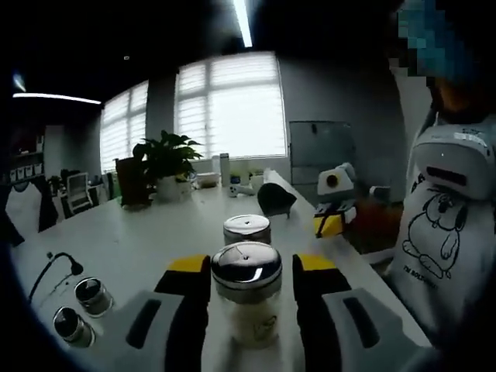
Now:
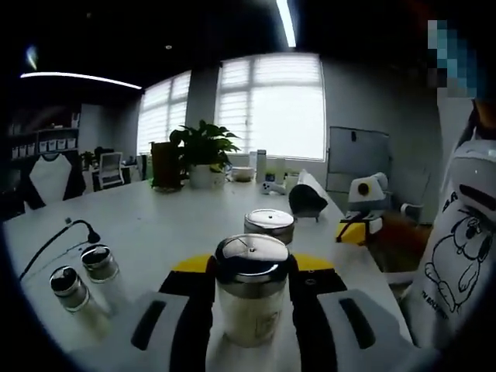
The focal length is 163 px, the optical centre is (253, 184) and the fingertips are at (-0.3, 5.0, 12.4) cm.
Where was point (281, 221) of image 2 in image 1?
[258, 225]
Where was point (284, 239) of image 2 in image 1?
[264, 242]
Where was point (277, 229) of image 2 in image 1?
[255, 233]
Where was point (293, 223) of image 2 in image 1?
[269, 225]
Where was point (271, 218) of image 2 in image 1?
[248, 223]
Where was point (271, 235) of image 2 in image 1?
[255, 240]
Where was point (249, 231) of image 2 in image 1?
[230, 239]
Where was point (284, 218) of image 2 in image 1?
[260, 221]
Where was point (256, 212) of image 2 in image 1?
[233, 220]
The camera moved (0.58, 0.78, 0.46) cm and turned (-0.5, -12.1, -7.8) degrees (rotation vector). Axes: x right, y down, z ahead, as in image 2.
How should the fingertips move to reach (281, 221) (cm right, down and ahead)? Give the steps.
Match in image 1: (258, 225)
Lens distortion: small
Without the rotation = (258, 225) rotated by (0.5, 12.1, 7.8) degrees = (287, 227)
Shift in x = 287 - 281 = 6 px, too small to triangulate
Estimated depth ≈ 16.5 cm
Right of the camera ≈ 3.0 cm
Down from the camera ≈ 3.9 cm
Offset = (right, down, depth) - fingertips = (3.0, 3.9, 16.5) - (-0.3, 5.0, 12.4) = (3.3, -1.1, 4.1) cm
Would closing now pinch that exact spot? no
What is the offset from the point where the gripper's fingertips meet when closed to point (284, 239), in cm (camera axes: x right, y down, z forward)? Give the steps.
Match in image 1: (264, 242)
Lens distortion: small
Without the rotation = (264, 242) rotated by (0.5, 12.1, 7.8) degrees = (291, 246)
Shift in x = 291 - 284 = 7 px, too small to triangulate
Estimated depth ≈ 15.5 cm
Right of the camera ≈ 3.1 cm
Down from the camera ≈ 5.6 cm
Offset = (right, down, depth) - fingertips = (3.1, 5.6, 15.5) - (-0.3, 5.0, 12.4) = (3.4, 0.6, 3.1) cm
Would closing now pinch that exact spot? no
